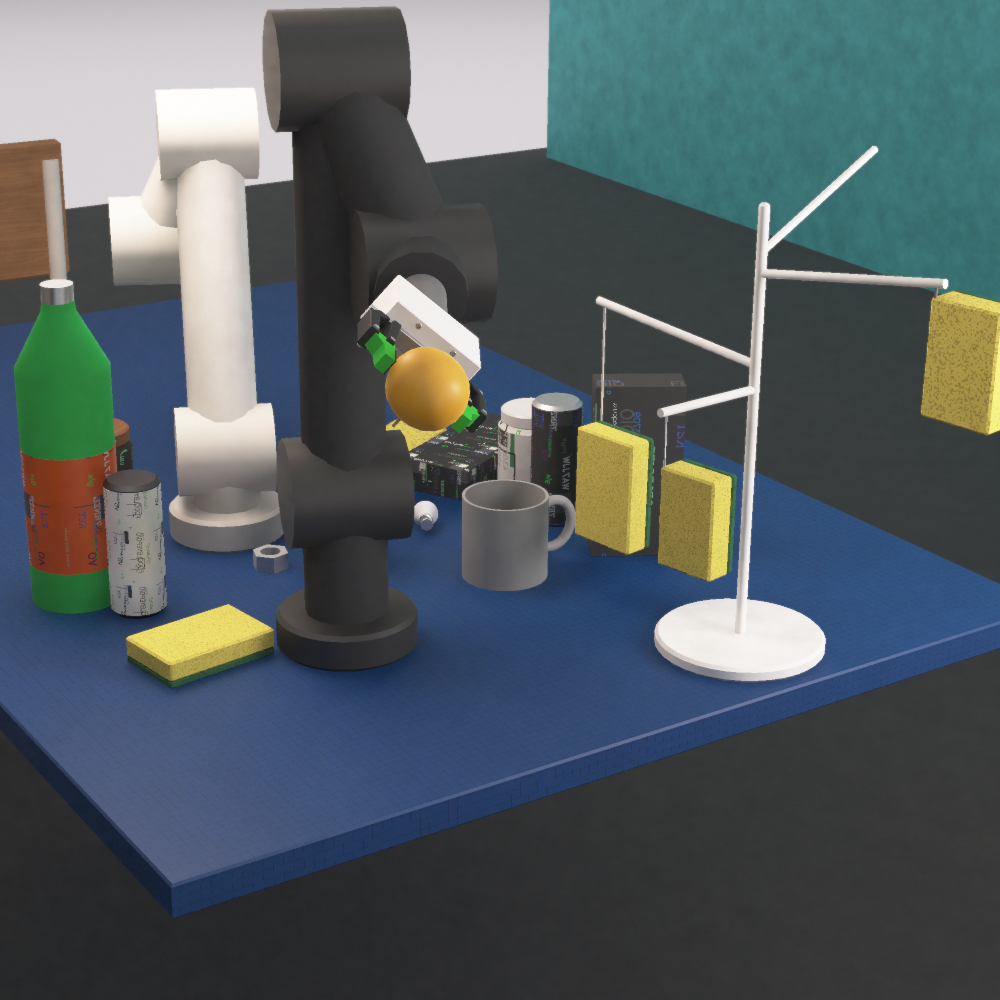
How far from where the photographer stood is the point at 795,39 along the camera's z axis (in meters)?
6.027

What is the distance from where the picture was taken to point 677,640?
1.872 meters

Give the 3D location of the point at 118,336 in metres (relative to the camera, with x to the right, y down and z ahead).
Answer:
(-0.518, -0.222, 2.787)

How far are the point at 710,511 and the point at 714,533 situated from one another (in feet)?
0.069

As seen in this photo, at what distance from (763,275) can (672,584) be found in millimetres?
387

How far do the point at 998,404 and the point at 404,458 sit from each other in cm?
51.3

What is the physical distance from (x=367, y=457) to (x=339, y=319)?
12.9 centimetres

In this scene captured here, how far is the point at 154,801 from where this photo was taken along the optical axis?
1619 millimetres

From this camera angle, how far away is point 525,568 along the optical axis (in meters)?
2.003

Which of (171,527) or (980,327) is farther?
(171,527)

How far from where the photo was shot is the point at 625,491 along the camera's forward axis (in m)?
1.906

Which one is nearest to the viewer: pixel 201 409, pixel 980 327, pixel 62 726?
pixel 980 327

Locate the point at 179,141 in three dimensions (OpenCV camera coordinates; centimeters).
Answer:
(-31.8, -35.6, 203.6)

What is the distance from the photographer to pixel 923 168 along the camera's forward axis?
5656 millimetres

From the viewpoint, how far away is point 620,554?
2.089 metres

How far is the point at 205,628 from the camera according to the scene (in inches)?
73.24

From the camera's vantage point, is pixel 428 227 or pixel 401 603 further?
pixel 401 603
